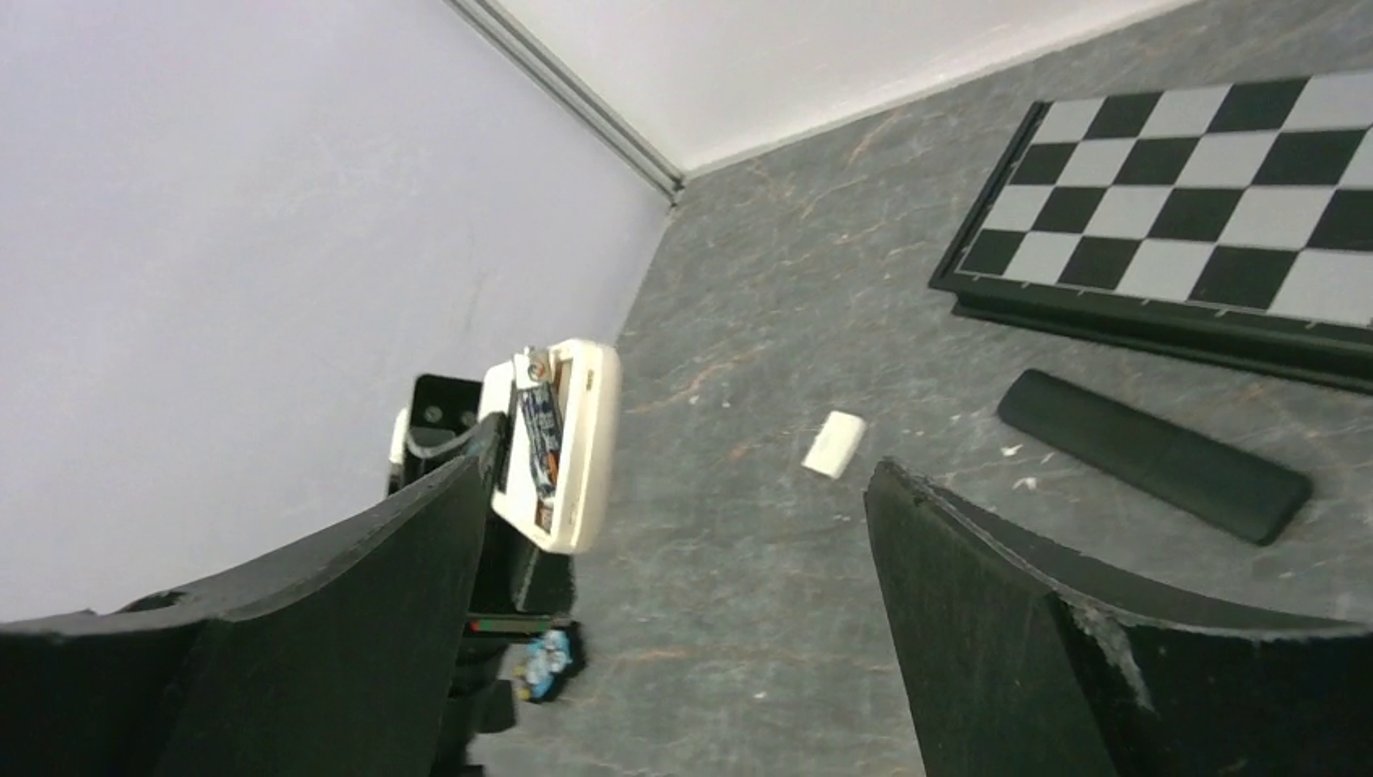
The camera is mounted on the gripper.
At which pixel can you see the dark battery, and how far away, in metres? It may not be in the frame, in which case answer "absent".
(539, 431), 0.182 m
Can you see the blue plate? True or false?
false
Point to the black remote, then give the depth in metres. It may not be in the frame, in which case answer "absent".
(1153, 457), 0.357 m
